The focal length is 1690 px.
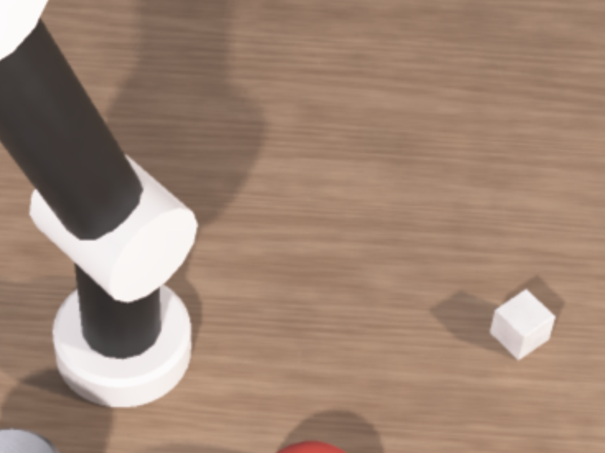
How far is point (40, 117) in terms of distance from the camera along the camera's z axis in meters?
0.951

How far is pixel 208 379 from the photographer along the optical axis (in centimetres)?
124.4

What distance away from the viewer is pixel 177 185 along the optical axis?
4.454ft

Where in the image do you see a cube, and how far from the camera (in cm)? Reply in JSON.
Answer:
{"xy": [521, 325], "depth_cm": 124.8}

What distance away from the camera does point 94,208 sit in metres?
1.052

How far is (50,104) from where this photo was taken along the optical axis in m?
0.948

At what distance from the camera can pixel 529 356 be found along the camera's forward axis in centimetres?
126.9

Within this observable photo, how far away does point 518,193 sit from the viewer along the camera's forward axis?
1.367 meters

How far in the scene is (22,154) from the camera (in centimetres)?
98.6

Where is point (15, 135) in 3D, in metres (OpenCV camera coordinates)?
(-0.164, -0.052, 0.964)
